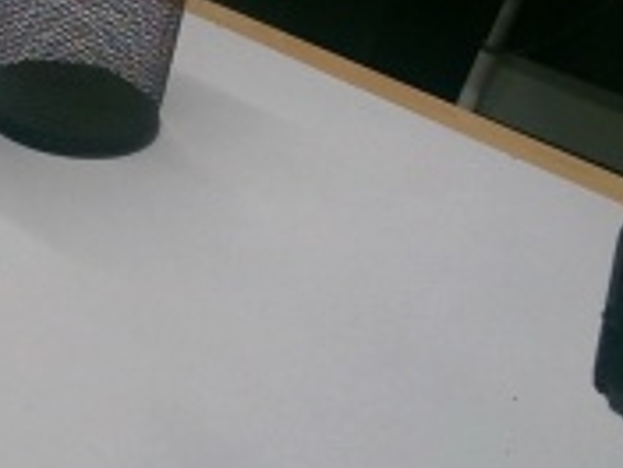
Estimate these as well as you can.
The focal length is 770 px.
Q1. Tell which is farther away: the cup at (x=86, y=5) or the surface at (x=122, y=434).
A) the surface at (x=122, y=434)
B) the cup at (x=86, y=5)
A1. B)

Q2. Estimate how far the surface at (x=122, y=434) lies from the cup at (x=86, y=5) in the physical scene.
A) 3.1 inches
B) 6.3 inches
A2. B)

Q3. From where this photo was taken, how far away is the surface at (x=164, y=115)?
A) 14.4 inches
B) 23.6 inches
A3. A)

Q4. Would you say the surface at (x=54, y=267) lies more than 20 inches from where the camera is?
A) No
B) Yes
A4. A)

